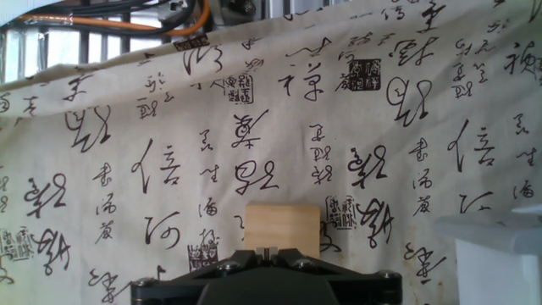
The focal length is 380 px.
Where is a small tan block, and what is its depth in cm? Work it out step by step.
Location: (281, 225)
Opposite edges: (245, 225), (318, 232)
Size in pixels = √((318 − 245)² + (232 − 225)²) = 73 px
True size ≈ 5.8 cm
Depth = focal length × true size ÷ size in pixels = 380 × 5.8 ÷ 73 = 30.2 cm
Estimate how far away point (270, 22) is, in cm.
37.0
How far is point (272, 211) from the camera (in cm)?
30.4
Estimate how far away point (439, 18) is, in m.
0.33
